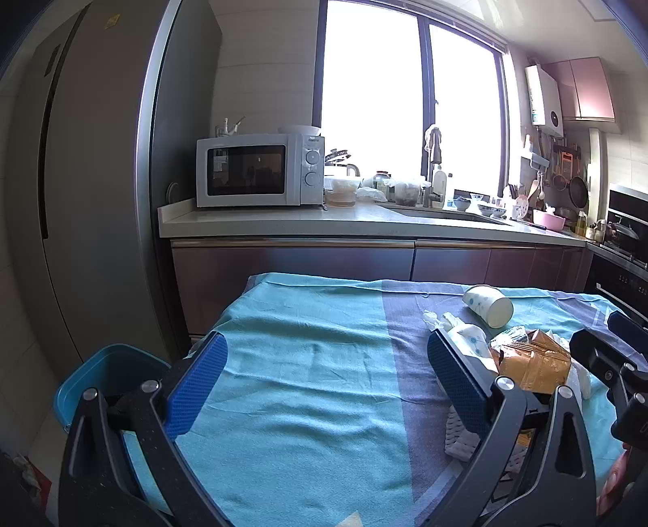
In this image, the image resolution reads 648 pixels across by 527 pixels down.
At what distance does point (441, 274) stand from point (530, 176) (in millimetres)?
1384

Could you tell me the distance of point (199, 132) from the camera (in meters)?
0.872

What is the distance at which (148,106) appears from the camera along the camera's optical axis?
0.442m

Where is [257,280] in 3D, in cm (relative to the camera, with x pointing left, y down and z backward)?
(14.1, 3.8, -49.6)

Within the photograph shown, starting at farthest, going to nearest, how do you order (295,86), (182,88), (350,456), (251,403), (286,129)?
(295,86)
(286,129)
(182,88)
(251,403)
(350,456)

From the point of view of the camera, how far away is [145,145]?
483 millimetres

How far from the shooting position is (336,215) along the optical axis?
0.767 m

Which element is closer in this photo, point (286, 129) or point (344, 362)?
point (344, 362)

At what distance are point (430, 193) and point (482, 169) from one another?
2.232 feet

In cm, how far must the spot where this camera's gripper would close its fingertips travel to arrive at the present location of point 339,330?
20.4

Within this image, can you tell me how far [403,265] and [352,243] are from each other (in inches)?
7.22

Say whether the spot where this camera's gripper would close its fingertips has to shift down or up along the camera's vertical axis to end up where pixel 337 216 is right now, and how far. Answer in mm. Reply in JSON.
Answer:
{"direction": "up", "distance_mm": 173}

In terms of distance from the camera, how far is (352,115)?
1.222 meters

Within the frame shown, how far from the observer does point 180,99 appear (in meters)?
0.622

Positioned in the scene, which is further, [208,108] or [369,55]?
[369,55]

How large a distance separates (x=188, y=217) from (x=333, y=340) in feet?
2.088

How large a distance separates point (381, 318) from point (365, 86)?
4.474 ft

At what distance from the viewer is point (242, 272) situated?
682mm

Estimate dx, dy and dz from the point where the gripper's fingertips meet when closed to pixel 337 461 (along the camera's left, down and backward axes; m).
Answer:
(-0.009, 0.125, -0.021)

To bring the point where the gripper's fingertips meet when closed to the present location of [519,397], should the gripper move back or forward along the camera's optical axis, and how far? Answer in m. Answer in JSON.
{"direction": "back", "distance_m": 0.078}

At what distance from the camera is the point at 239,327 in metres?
0.316

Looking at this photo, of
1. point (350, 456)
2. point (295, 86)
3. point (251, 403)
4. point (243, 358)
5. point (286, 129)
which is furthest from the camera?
point (295, 86)

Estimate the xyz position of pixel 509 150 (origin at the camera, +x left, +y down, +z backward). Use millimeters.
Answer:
(-1402, -854, -1384)

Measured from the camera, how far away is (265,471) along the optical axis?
0.137 metres

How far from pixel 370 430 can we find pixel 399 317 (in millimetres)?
210

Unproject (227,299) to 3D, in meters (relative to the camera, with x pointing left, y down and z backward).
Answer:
(0.300, 0.113, -0.702)

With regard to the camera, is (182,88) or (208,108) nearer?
(182,88)
